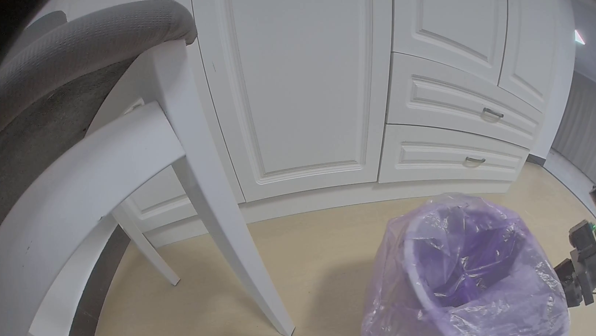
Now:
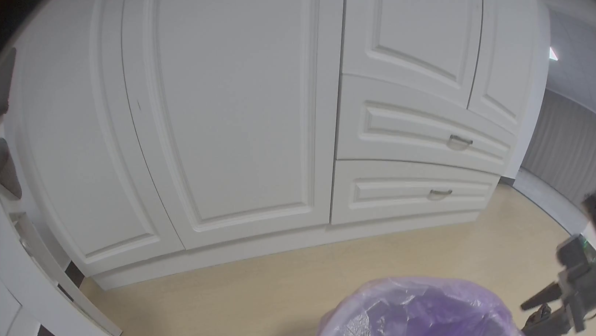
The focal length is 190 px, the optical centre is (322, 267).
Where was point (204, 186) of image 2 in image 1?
[271, 142]
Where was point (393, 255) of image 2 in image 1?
hidden
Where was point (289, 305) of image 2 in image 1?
[344, 249]
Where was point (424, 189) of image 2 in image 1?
[461, 156]
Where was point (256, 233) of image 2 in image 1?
[312, 188]
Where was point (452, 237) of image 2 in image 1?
hidden
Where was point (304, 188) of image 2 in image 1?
[358, 147]
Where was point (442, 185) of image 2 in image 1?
[476, 153]
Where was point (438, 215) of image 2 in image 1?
[472, 183]
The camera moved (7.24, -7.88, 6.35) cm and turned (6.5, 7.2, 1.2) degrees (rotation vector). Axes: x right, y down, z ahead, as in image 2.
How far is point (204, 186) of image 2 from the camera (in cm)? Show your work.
Match in image 1: (271, 142)
Lens distortion: too large to triangulate
Depth: about 34.9 cm
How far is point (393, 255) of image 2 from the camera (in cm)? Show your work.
Match in image 1: hidden, so can't triangulate
Depth: about 58.0 cm
